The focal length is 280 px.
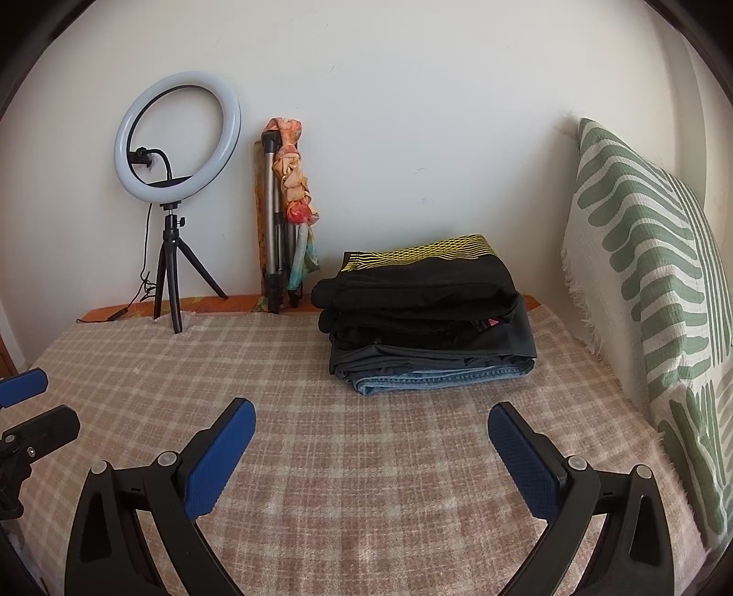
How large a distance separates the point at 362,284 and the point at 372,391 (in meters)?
0.121

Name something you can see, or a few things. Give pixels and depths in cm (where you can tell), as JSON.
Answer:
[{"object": "checked bedspread", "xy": [348, 459], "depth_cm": 24.0}, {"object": "green-patterned pillow", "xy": [642, 284]}]

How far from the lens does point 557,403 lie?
287 mm

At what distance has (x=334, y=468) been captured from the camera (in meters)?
0.231

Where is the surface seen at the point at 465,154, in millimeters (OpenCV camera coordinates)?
(172, -293, 423)

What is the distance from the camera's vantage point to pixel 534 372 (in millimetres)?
339

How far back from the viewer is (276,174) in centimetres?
37.5

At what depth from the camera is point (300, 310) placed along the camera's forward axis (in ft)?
1.605

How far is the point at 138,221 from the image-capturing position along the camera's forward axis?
17.15 inches

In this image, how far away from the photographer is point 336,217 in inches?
18.83

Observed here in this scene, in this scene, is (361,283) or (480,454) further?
(361,283)

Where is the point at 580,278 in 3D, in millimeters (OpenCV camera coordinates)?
(383, -72, 402)

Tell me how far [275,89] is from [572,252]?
2.003 ft

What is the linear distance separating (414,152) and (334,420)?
1.421 ft

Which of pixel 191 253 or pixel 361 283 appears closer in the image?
pixel 361 283

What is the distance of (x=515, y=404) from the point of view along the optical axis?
29.1 centimetres

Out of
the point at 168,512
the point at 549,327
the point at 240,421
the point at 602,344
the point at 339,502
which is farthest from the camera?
the point at 549,327

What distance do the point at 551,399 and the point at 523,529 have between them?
18.3 centimetres
